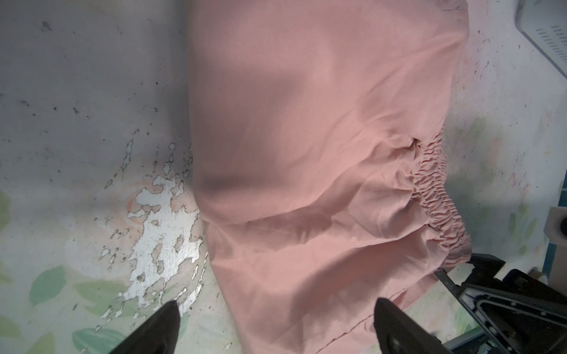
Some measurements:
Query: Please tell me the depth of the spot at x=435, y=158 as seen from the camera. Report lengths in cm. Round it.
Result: 18
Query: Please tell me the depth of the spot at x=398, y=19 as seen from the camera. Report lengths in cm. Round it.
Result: 12
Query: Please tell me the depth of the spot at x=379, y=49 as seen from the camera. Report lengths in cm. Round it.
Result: 12
